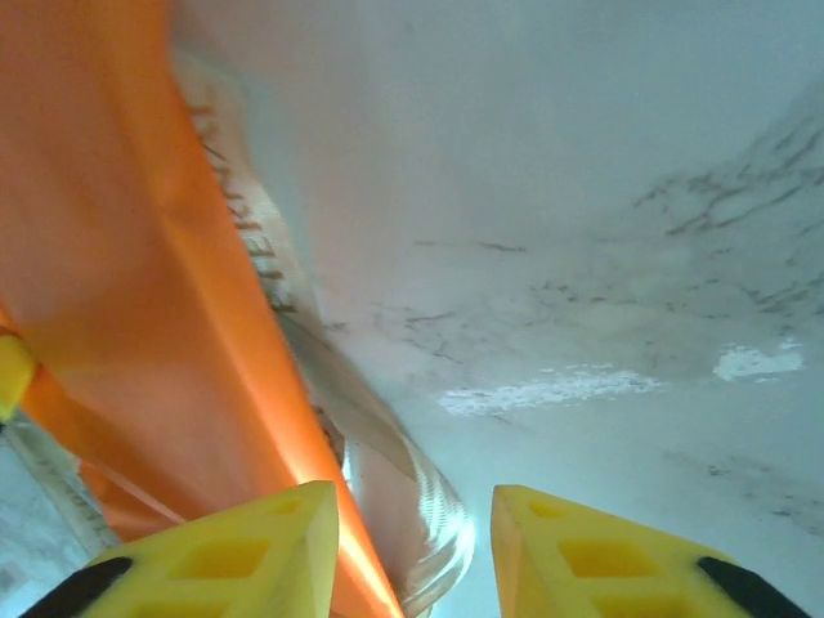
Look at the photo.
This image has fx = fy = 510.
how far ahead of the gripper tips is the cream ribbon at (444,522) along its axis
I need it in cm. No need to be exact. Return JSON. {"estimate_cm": 4}
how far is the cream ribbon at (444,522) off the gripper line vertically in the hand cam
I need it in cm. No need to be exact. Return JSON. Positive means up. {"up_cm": -5}
